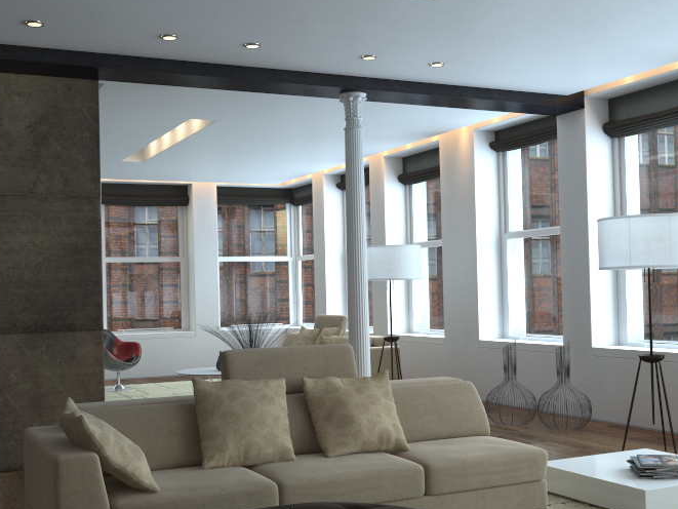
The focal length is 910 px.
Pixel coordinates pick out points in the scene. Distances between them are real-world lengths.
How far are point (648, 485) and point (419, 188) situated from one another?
7406mm

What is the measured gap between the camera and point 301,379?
5.00 m

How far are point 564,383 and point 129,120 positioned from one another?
4.87 m

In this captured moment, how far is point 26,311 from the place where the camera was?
6.63 m

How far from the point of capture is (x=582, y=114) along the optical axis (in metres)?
8.54

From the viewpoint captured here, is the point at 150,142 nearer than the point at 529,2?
No

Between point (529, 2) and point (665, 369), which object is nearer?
point (529, 2)

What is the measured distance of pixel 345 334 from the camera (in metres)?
11.6

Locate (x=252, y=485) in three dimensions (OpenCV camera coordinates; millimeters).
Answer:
(-394, 1059, 4137)

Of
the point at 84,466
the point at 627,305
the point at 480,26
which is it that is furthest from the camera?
the point at 627,305

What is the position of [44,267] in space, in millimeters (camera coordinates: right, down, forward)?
(-2179, 95, 6705)

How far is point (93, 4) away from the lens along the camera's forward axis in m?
5.46

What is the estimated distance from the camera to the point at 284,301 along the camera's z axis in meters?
15.2

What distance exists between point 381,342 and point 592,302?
9.84 feet

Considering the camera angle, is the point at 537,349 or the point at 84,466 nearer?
the point at 84,466

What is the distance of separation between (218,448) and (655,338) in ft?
16.6

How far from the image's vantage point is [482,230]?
1011cm

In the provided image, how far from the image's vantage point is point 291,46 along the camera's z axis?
256 inches

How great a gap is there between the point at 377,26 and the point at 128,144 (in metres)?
5.15

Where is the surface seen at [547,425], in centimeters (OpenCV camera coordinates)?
(179, 147, 782)

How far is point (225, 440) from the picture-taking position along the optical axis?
14.7 ft

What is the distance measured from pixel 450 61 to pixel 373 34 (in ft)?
3.28

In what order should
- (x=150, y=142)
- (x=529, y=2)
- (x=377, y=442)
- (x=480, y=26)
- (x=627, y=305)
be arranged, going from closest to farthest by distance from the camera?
(x=377, y=442) → (x=529, y=2) → (x=480, y=26) → (x=627, y=305) → (x=150, y=142)
